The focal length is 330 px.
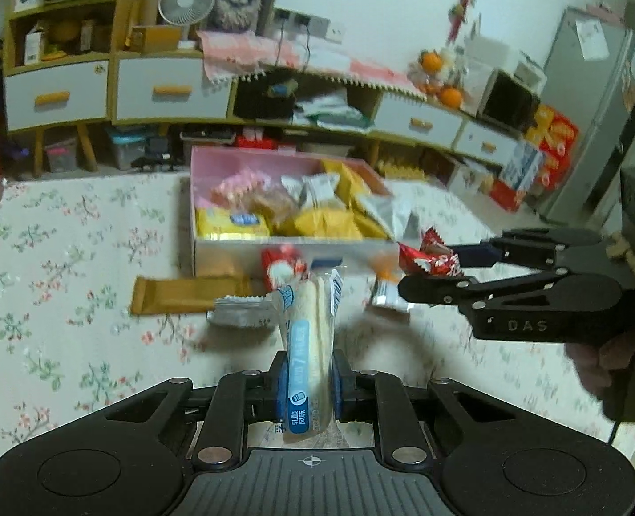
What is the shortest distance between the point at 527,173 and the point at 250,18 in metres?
1.513

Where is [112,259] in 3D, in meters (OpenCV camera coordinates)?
(-0.195, -0.001, 0.275)

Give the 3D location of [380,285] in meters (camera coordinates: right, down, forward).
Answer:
(0.062, 0.027, 0.327)

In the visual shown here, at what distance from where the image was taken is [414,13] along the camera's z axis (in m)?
1.146

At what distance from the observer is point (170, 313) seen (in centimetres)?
25.2

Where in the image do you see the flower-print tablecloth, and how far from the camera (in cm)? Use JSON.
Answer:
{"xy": [67, 282], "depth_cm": 23.9}

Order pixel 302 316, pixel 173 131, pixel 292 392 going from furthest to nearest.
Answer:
1. pixel 173 131
2. pixel 302 316
3. pixel 292 392

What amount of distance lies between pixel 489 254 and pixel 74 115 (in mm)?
1084

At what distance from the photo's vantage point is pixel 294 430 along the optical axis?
10.2cm

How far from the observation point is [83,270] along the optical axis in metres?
0.255

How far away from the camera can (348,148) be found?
4.145 feet

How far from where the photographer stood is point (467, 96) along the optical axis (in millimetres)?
1283

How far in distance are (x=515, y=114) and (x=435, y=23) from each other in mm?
589

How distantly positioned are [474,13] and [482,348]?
1701 mm

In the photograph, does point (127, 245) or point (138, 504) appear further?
point (127, 245)

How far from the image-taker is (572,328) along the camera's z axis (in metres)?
0.126

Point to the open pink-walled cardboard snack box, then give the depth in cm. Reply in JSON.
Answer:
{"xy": [206, 220], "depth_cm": 30.1}

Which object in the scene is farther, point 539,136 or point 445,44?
point 539,136

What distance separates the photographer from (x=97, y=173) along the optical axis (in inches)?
35.91
